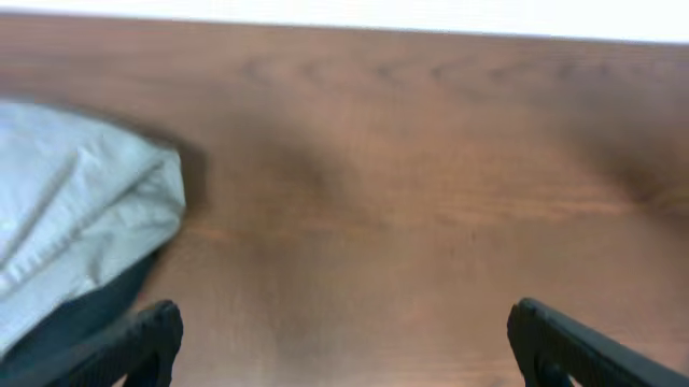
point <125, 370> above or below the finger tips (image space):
below
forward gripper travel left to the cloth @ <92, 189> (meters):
0.167
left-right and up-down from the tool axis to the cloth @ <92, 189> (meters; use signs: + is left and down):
[0.194, 0.041]
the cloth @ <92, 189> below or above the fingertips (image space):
above
